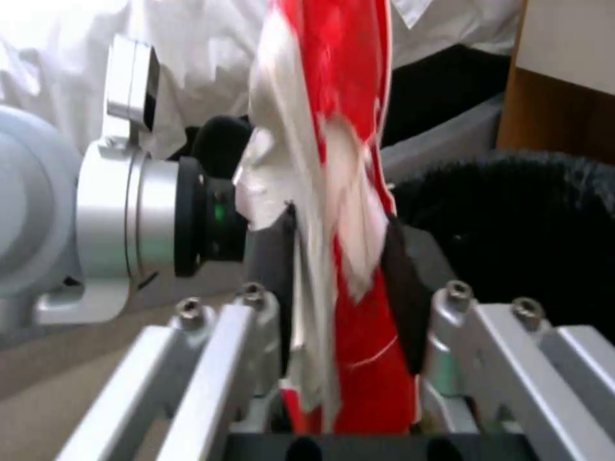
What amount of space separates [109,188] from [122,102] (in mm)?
47

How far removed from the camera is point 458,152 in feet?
2.502

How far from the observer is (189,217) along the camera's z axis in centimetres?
21.7

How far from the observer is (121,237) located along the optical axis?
20.5 centimetres

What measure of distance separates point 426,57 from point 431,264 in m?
0.696

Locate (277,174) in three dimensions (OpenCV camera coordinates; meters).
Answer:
(-0.013, -0.019, 0.135)

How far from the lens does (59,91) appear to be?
0.450m

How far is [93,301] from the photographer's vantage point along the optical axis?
0.714ft

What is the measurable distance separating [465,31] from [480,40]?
0.428 ft

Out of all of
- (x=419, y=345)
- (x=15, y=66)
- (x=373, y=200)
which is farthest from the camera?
(x=15, y=66)

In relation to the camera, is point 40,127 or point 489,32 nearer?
point 40,127

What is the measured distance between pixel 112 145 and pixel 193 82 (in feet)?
1.134

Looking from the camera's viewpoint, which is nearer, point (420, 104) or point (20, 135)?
point (20, 135)

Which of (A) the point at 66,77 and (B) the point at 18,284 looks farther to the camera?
(A) the point at 66,77

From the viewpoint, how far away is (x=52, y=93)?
44.7 centimetres

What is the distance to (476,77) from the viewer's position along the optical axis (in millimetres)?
766

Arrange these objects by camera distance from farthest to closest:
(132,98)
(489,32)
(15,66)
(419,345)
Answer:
(489,32), (15,66), (132,98), (419,345)

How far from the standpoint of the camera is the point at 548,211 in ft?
0.781

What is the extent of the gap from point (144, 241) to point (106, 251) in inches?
0.91

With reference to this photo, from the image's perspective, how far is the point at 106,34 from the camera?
1.495ft

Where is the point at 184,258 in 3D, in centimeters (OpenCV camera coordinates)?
(-9.0, 1.5, 22.6)

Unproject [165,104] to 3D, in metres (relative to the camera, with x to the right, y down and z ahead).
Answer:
(-0.234, -0.157, 0.508)

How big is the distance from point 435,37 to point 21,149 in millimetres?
652
